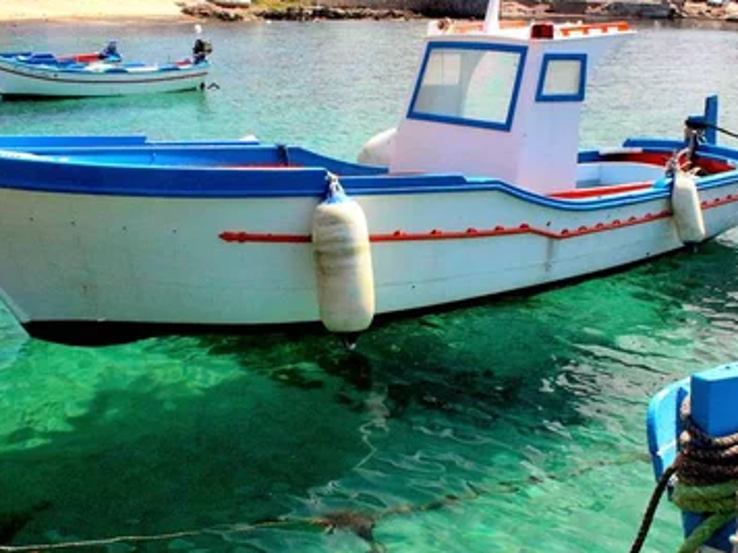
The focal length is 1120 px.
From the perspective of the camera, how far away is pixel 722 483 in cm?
374

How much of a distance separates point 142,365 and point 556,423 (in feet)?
12.1

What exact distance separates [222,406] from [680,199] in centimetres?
632

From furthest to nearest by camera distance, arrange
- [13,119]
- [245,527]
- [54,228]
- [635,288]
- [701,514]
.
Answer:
[13,119] → [635,288] → [54,228] → [245,527] → [701,514]

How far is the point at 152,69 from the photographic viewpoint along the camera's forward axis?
103ft

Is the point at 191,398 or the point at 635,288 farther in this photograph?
the point at 635,288

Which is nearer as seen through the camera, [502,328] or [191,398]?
[191,398]

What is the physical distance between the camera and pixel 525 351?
1040 centimetres

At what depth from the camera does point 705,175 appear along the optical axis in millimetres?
14660

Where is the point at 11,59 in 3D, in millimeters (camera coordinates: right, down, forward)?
(-9324, -5672, 29983)

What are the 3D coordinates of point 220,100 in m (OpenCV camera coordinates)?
(-4.14, -4.93, 31.86)

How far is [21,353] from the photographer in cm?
1039

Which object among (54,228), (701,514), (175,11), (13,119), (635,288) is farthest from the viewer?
(175,11)

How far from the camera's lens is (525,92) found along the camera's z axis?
11221mm

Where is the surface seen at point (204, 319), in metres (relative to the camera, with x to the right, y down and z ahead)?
(-1.36, 0.36, 9.30)

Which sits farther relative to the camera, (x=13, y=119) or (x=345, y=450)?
(x=13, y=119)

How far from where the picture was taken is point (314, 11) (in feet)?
242

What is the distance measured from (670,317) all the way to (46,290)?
6.27 metres

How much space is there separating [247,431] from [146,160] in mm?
2647

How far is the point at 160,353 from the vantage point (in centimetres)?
1024

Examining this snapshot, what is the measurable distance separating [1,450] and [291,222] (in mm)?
2782

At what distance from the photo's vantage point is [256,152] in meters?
10.6

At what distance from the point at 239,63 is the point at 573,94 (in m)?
33.0
